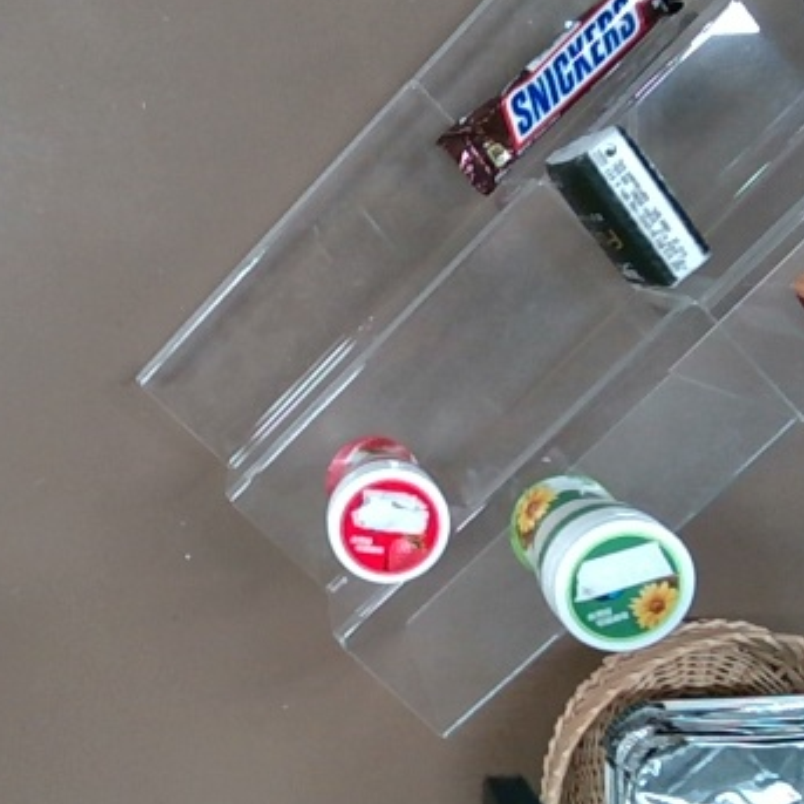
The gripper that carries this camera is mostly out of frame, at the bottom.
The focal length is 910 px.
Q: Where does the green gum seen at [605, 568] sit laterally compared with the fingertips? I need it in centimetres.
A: Right: 13.2 cm.
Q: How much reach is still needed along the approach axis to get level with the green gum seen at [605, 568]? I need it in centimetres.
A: Approx. 19.0 cm.
